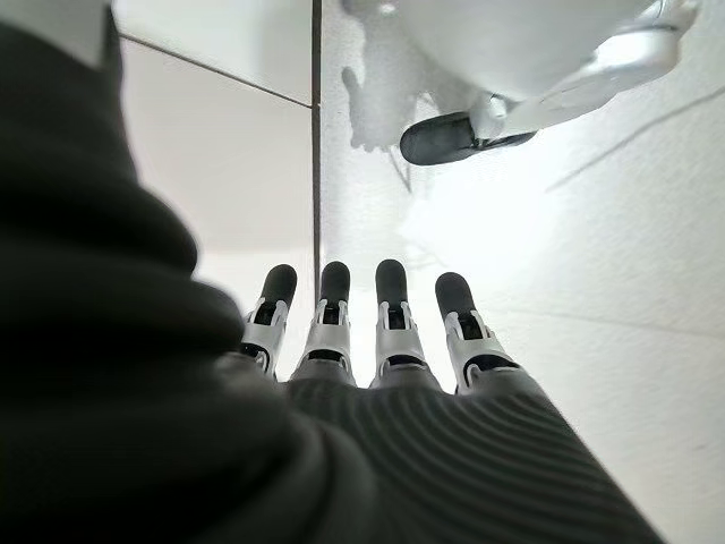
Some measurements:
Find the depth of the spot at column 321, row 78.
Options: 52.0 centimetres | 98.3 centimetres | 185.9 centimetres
52.0 centimetres
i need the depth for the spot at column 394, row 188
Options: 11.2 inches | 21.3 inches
21.3 inches
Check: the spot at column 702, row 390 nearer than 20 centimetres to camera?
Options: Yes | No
No
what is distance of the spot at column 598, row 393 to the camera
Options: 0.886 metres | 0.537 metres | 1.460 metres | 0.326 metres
0.537 metres
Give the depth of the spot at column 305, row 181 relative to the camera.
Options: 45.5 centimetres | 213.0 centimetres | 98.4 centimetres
45.5 centimetres
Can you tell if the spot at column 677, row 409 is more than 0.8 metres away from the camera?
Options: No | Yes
No
